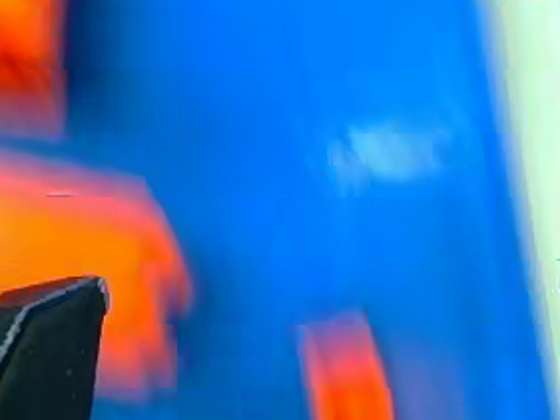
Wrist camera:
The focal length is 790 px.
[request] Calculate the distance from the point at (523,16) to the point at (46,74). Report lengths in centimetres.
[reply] I get 12.3 centimetres.
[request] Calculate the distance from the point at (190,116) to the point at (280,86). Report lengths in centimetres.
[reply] I get 2.1 centimetres.
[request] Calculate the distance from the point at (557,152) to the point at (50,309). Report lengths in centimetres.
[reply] I get 15.2 centimetres.
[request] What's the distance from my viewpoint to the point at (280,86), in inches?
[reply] Looks like 6.9 inches.
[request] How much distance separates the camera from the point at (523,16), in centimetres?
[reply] It's roughly 20.7 centimetres from the lens.
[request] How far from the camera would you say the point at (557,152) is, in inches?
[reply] 7.8 inches or so.
